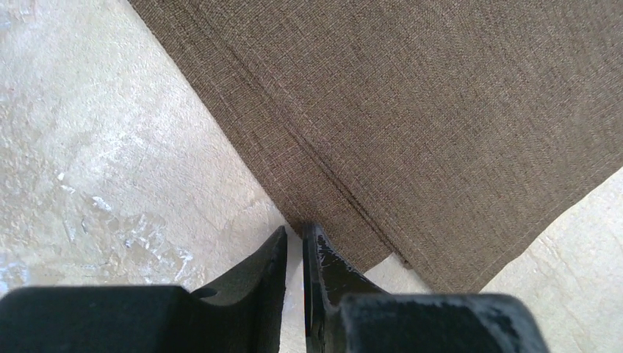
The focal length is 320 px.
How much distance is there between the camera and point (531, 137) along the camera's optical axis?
15.9 centimetres

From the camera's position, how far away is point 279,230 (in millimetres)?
136

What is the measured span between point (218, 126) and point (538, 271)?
0.190 m

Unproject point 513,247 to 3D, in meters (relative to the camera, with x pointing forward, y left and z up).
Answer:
(0.172, -0.109, -0.037)

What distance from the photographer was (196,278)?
149 millimetres

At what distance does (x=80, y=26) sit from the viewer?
0.123 meters

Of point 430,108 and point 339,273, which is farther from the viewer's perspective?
point 430,108

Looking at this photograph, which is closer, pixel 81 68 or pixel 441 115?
pixel 81 68

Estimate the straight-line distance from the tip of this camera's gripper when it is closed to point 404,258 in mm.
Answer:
56

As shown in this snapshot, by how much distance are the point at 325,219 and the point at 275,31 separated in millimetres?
85

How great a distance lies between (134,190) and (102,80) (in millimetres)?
47

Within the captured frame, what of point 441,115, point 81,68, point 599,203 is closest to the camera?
point 81,68

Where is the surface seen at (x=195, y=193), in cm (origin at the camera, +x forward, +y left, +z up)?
(14.1, 5.4, -0.6)

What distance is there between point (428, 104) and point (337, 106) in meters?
0.044

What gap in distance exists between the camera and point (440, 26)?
5.49 inches

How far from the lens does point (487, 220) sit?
0.165 metres

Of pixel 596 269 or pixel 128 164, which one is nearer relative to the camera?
pixel 128 164

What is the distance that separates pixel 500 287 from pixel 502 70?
117 millimetres

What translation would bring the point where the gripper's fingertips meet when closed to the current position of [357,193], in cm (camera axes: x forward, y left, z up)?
(0.1, -2.7, 1.9)

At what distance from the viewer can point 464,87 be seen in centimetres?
14.9

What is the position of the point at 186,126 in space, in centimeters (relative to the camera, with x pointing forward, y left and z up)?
(13.5, 5.6, 2.3)

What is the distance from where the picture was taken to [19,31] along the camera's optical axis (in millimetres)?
120

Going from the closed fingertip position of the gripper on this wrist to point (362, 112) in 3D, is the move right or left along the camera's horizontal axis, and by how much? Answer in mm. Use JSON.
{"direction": "right", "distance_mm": 29}

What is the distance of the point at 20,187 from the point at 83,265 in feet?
0.136

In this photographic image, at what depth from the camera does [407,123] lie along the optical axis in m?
0.149

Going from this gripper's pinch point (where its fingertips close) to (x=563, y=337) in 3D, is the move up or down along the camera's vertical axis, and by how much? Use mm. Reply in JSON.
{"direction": "down", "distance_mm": 72}

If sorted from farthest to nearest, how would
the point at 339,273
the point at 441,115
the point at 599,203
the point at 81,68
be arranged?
the point at 599,203
the point at 441,115
the point at 81,68
the point at 339,273
